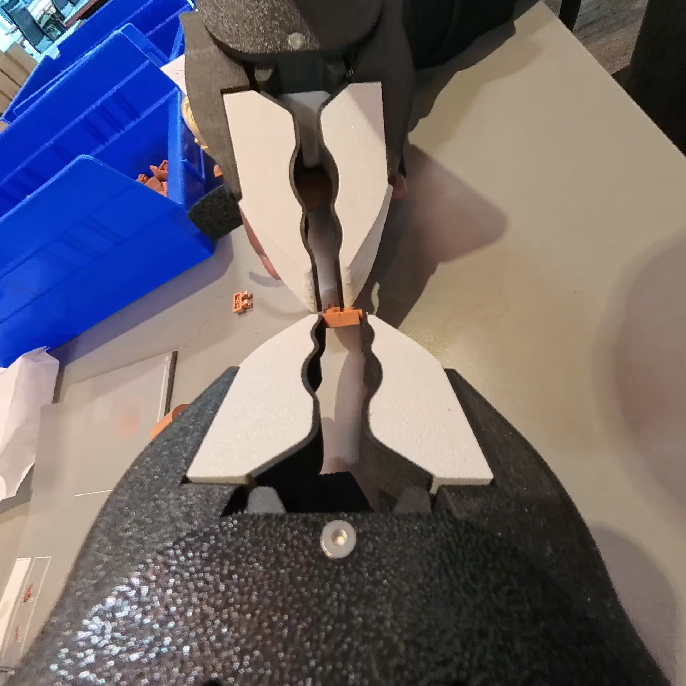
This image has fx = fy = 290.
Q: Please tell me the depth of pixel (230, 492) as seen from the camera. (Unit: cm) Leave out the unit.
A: 6.0
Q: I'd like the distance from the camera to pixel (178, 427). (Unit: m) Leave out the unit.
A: 0.073
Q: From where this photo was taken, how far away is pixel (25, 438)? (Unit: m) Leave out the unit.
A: 0.232
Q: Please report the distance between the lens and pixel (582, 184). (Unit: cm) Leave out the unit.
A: 15.3
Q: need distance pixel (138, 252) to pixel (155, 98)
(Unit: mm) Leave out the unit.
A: 196
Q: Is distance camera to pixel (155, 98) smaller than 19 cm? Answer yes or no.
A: No.
